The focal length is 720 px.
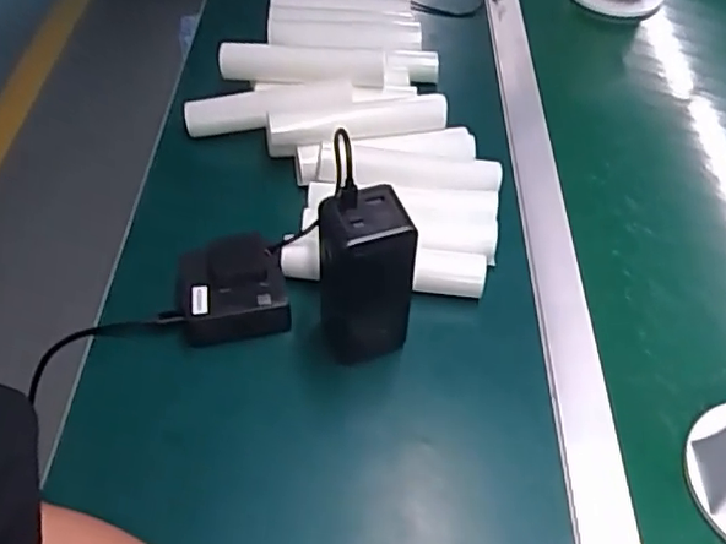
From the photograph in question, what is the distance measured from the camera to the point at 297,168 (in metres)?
0.657

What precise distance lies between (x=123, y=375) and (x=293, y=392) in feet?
0.428

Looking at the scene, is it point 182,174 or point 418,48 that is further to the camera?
point 418,48

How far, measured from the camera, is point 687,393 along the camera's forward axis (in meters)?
0.538

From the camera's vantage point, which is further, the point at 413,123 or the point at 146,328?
the point at 413,123

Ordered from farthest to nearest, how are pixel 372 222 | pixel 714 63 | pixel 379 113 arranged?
1. pixel 714 63
2. pixel 379 113
3. pixel 372 222

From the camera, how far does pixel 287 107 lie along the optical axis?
0.682 meters

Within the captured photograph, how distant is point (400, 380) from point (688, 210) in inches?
13.30

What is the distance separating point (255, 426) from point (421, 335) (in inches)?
5.90

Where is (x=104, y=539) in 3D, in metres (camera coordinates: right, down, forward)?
(-0.141, 0.147, 0.394)

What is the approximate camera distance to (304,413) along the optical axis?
1.754ft

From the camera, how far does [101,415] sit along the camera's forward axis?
538mm

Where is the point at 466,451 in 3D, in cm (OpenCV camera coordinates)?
(7.3, 12.6, 50.3)

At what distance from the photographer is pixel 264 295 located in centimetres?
53.2

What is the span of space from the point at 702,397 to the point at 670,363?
42 millimetres

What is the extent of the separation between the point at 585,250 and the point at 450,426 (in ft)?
0.743

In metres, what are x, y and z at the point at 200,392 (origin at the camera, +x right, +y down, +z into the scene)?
(-0.122, 0.091, 0.542)

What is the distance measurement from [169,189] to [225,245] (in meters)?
0.161

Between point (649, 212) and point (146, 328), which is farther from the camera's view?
point (649, 212)

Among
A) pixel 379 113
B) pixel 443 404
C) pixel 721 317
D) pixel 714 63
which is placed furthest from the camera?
pixel 714 63

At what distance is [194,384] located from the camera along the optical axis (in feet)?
1.785

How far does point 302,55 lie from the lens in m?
0.711

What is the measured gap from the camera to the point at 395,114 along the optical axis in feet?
2.187
